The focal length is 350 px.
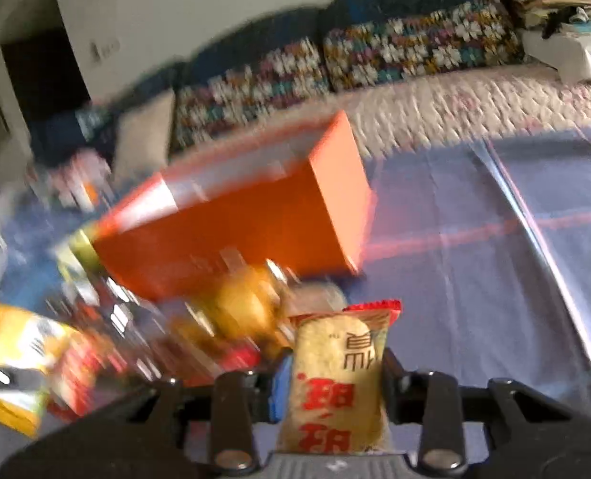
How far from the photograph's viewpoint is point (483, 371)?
170 mm

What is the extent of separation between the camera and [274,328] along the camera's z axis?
0.796 ft

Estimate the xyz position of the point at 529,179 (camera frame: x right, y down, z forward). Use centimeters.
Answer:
(24.6, -7.0, 31.8)

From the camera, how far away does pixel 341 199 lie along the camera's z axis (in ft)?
1.01

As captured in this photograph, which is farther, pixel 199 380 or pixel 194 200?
pixel 194 200

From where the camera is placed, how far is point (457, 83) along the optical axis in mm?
865

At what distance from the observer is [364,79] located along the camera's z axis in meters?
1.20

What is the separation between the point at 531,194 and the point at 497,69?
91.3cm

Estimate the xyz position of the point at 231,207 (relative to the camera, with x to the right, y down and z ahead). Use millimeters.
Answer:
(-52, -26, 287)

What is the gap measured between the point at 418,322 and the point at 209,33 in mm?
1985

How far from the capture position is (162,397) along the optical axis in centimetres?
7.7

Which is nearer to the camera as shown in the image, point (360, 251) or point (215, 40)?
point (360, 251)

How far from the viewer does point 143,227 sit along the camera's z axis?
1.065 feet

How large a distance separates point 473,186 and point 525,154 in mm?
111

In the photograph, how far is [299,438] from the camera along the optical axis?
104 millimetres

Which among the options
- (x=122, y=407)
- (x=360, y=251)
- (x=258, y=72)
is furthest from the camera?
(x=258, y=72)

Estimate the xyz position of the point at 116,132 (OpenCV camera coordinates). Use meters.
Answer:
(-0.987, -0.594, 1.711)

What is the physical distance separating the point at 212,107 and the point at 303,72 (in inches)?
16.49

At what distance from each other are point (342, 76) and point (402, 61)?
9.37 inches

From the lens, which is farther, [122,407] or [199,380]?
[199,380]

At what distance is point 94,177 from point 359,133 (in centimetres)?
134.3

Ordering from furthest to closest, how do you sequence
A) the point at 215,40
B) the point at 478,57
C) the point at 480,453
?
the point at 215,40, the point at 478,57, the point at 480,453

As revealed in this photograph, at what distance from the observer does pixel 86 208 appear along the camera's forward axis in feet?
4.03
